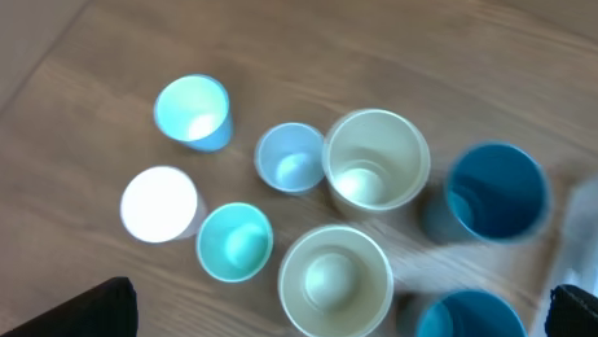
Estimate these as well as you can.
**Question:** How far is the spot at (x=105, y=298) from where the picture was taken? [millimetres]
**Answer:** About 89 mm

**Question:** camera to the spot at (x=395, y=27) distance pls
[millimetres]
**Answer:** About 580 mm

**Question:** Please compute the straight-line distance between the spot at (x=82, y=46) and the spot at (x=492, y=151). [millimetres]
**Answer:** About 548 mm

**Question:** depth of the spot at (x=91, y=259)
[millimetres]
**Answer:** About 527 mm

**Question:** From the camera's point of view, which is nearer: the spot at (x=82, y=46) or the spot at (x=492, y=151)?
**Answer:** The spot at (x=492, y=151)

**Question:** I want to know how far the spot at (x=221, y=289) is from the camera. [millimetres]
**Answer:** About 509 mm

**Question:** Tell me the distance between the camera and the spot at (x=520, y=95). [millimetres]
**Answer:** About 543 mm

